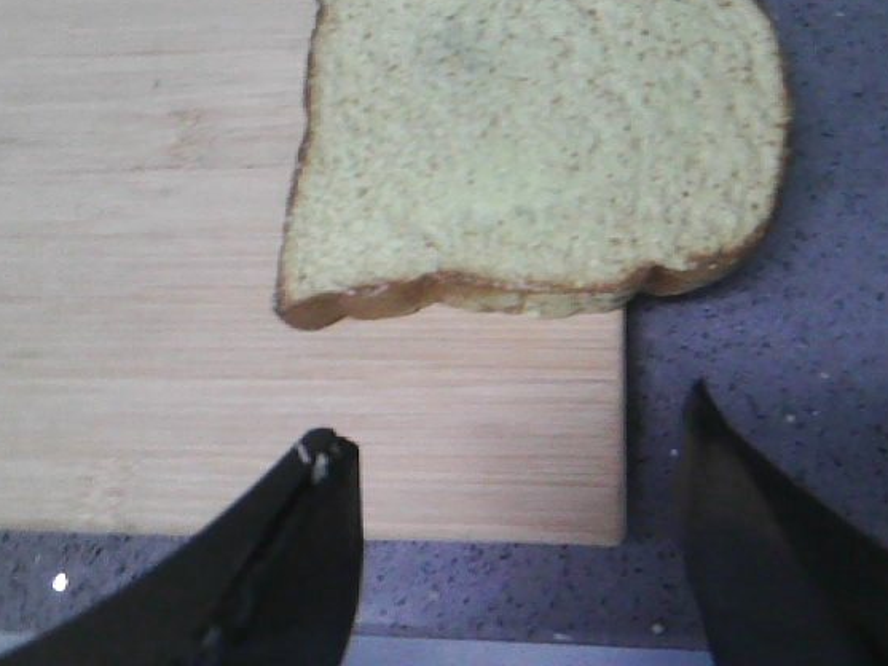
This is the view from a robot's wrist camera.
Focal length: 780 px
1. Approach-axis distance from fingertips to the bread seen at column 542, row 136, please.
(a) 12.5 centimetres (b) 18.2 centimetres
(a)
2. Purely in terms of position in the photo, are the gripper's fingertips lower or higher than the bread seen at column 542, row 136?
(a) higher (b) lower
(b)
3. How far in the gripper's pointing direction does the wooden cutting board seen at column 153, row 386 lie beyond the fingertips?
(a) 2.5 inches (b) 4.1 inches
(b)
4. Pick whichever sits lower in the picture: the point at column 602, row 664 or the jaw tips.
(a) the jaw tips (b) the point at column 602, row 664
(b)
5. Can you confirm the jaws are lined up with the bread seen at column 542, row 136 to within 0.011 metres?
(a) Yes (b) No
(b)
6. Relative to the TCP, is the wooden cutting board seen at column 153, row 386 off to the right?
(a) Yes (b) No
(b)
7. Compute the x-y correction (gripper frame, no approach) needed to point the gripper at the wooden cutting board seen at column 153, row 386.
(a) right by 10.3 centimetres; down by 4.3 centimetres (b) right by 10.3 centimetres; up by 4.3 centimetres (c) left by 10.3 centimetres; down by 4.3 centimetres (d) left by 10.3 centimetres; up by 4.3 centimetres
(c)
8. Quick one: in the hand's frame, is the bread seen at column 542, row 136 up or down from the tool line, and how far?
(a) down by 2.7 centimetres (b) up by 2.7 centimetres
(b)
